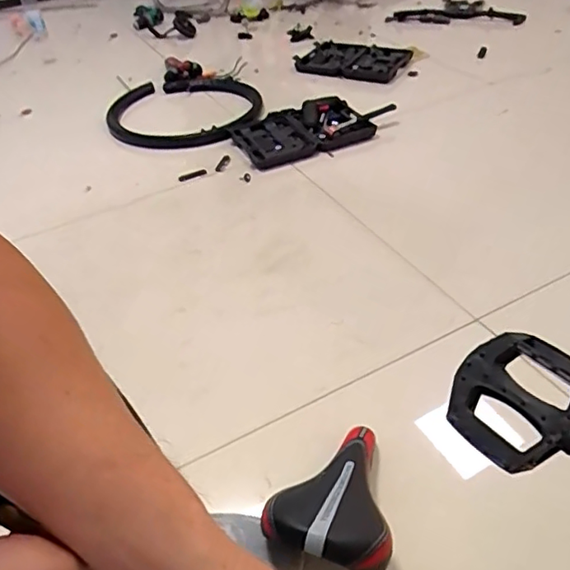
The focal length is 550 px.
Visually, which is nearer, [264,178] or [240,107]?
[264,178]

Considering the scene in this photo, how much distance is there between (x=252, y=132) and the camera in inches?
67.17

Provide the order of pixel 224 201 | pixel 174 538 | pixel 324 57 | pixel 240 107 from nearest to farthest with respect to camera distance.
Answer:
pixel 174 538 → pixel 224 201 → pixel 240 107 → pixel 324 57

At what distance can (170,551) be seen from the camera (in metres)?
0.277

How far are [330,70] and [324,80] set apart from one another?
103 millimetres

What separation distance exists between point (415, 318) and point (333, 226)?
0.374 meters

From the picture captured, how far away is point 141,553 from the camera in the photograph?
28.0cm

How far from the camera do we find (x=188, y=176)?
1.582 meters

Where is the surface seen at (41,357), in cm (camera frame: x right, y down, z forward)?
(-12.7, 3.8, 28.9)

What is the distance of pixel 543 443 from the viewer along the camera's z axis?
372 millimetres

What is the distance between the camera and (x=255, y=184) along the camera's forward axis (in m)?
1.511

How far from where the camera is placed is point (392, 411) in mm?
1252

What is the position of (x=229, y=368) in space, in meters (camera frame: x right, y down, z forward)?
(-0.101, 0.152, 1.006)

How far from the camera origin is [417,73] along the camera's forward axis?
199.0 cm

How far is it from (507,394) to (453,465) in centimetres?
97.1

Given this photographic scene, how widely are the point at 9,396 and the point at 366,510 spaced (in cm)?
52.5

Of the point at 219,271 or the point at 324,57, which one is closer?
the point at 219,271

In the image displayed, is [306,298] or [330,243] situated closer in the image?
[306,298]

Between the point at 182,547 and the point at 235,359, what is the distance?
74.7cm

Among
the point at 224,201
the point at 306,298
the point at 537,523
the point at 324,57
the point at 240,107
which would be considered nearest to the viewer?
the point at 306,298

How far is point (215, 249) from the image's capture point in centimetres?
127.3

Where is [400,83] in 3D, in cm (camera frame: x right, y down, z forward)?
(41.4, -72.0, 198.3)

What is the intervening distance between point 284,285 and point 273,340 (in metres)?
0.149
